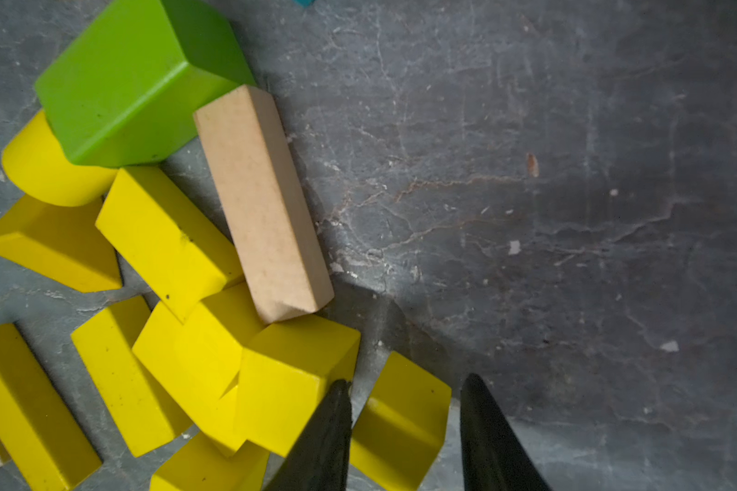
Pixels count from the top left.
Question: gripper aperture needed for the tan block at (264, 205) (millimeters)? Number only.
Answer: 28

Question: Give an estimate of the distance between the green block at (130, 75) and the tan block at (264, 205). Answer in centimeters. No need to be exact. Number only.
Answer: 5

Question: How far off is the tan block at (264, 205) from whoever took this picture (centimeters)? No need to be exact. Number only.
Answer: 11

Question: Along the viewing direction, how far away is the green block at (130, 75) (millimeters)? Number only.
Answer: 94

